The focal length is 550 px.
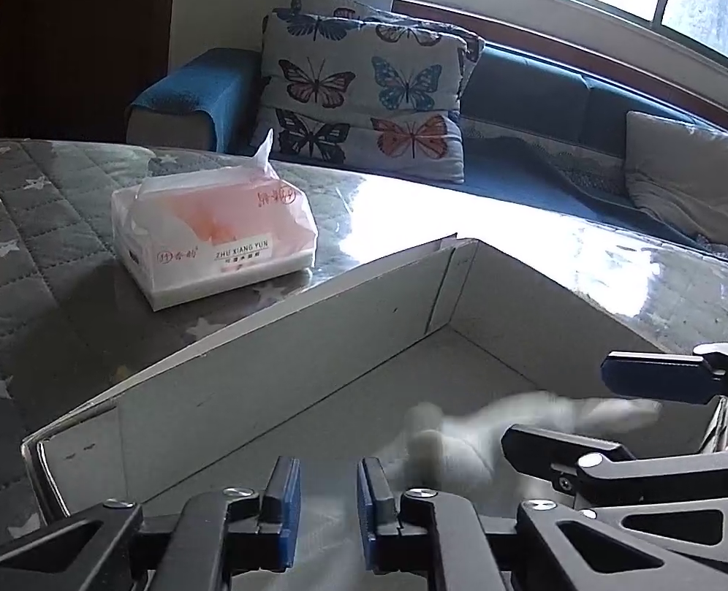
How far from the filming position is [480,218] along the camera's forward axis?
1.717ft

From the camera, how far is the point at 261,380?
228 millimetres

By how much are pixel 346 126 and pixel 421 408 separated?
1295 millimetres

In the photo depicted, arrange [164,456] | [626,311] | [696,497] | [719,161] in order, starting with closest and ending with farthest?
[696,497] → [164,456] → [626,311] → [719,161]

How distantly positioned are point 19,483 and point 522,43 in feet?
7.549

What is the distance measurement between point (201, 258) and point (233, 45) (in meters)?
1.709

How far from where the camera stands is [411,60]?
1.473 m

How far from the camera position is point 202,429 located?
212mm

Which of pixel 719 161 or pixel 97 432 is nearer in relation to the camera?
pixel 97 432

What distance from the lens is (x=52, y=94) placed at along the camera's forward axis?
193.1cm

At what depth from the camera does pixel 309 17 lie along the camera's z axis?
1448 mm

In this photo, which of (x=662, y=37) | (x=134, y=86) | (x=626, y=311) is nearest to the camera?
(x=626, y=311)

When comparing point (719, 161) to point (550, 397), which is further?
point (719, 161)

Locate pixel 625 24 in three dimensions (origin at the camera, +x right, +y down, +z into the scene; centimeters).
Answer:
(126.7, -132.1, 216.8)

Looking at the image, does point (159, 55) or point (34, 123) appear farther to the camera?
point (34, 123)

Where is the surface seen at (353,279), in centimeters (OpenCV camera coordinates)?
(-0.5, -0.8, 25.6)

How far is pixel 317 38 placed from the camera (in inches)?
56.97

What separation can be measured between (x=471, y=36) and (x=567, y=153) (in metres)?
0.529

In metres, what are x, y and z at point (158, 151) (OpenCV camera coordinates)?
(-0.212, -0.154, 0.526)

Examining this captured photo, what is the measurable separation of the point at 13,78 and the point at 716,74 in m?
3.372

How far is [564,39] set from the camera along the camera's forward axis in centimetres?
222.0

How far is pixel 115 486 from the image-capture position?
18.0 centimetres

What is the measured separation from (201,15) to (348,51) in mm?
638
